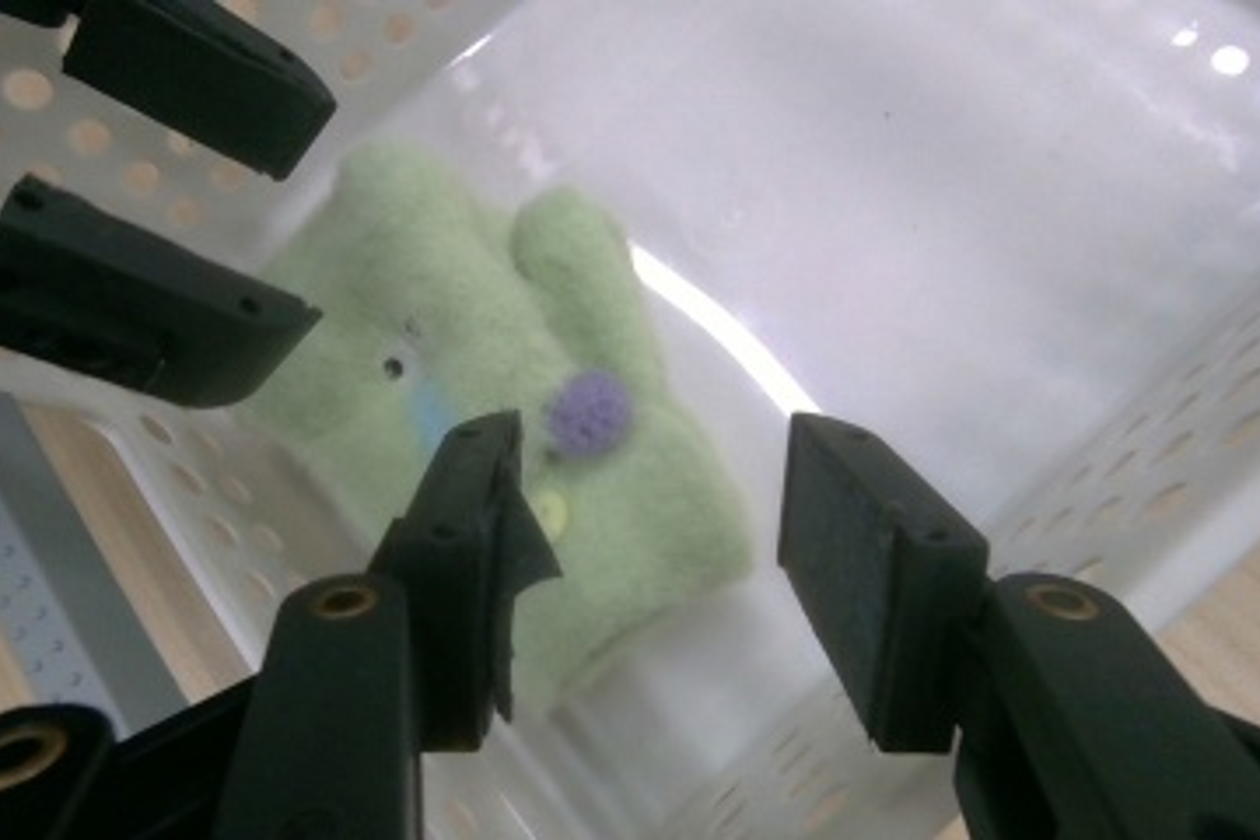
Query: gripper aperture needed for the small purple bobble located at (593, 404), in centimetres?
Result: 1.5cm
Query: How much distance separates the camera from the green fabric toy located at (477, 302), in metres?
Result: 0.138m
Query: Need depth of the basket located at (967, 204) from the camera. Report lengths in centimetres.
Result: 18.5cm
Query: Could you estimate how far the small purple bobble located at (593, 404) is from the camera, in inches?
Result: 5.5in
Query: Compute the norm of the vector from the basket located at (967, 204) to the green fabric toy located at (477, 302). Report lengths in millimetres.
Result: 127mm
